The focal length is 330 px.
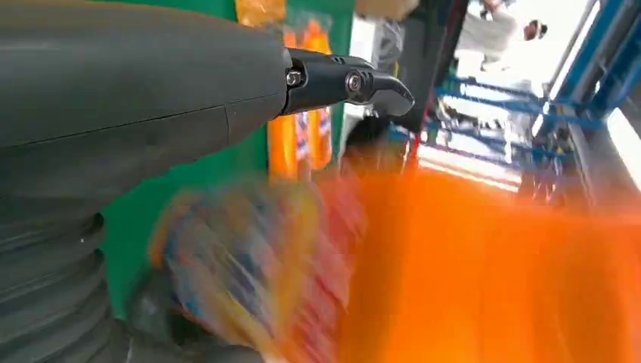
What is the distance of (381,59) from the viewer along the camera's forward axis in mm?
1020

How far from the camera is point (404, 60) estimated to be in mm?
953
